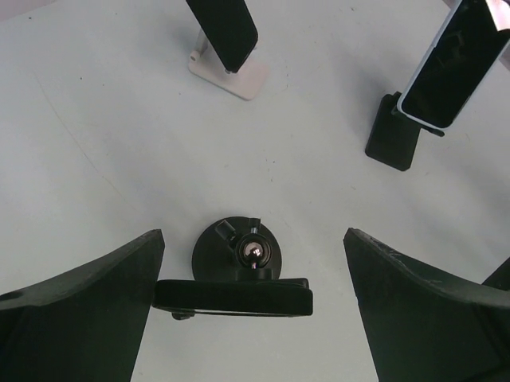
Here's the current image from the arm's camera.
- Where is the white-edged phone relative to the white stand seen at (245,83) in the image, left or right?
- right
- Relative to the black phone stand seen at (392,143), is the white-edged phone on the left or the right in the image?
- right
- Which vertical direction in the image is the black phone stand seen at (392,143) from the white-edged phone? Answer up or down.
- down
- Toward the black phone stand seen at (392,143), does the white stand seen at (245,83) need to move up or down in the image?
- down
